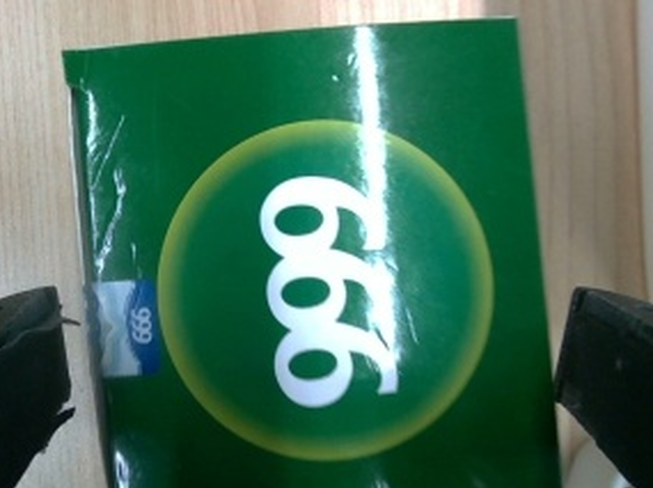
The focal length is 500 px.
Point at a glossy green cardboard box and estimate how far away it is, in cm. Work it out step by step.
Pixel: (315, 292)
Edge pixels: (90, 311), (539, 268)
Span in the image = sqrt((539 - 90)**2 + (311 - 268)**2) = 451 px
Real span ~ 7.3 cm
Depth = focal length * real span / span in the image = 500 * 7.3 / 451 = 8.1 cm
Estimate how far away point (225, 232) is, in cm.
7.9
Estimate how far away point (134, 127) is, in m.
0.079
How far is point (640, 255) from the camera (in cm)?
16.0
